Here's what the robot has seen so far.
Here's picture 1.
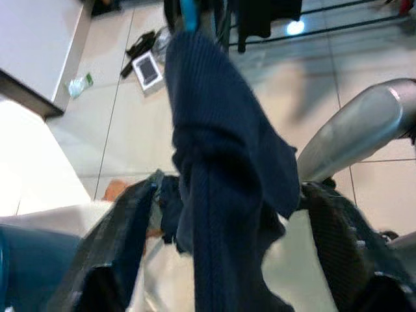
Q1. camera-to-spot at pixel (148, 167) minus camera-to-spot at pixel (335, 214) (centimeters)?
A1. approx. 107 centimetres

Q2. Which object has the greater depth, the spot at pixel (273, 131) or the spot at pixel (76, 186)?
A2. the spot at pixel (76, 186)

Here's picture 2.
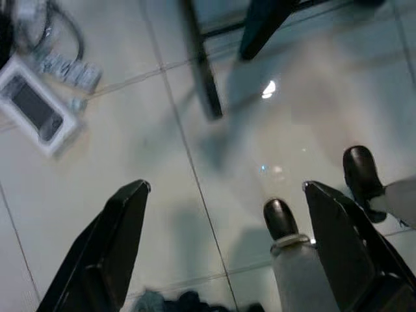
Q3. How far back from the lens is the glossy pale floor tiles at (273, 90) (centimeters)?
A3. approx. 65 centimetres

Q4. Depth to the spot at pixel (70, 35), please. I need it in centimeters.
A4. approx. 69 centimetres

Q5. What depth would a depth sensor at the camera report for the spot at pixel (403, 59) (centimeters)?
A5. approx. 63 centimetres

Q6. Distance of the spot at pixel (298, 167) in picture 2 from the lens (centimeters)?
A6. approx. 65 centimetres

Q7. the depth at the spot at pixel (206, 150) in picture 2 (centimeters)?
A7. approx. 67 centimetres

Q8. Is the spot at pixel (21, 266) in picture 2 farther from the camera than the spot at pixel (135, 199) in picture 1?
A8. yep

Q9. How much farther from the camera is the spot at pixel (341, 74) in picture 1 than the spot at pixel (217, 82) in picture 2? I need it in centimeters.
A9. 45 centimetres

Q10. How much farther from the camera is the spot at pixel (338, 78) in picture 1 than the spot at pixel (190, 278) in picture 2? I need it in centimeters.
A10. 43 centimetres

